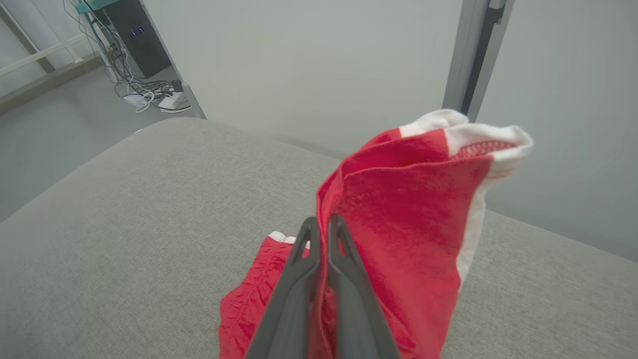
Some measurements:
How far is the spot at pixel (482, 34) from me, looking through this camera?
approximately 436 mm

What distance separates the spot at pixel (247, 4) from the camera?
approximately 655 mm

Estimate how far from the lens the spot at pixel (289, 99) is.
approximately 779 mm

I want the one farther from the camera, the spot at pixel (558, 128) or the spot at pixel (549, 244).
the spot at pixel (558, 128)

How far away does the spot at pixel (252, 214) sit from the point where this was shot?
approximately 316 mm

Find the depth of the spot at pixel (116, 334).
approximately 225 mm

